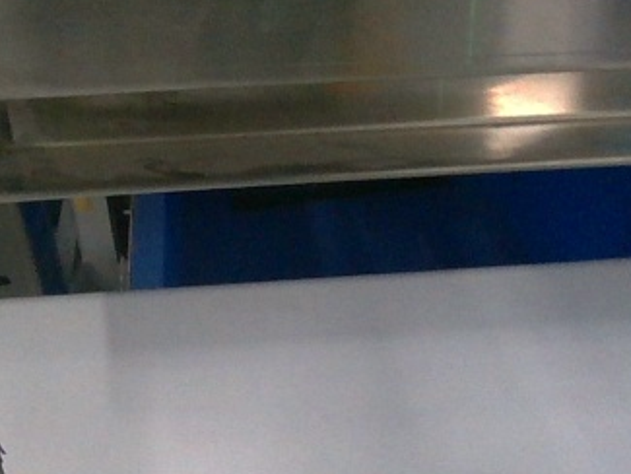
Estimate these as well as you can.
The point at 113,405 has a depth from the camera of 0.275 metres.
Measured from the camera, the point at 581,292 is 0.334 metres away.
The point at 167,86 has a depth from the camera of 0.220 metres.
Between the point at 167,86 and the point at 28,59, the distance is 0.037 metres.
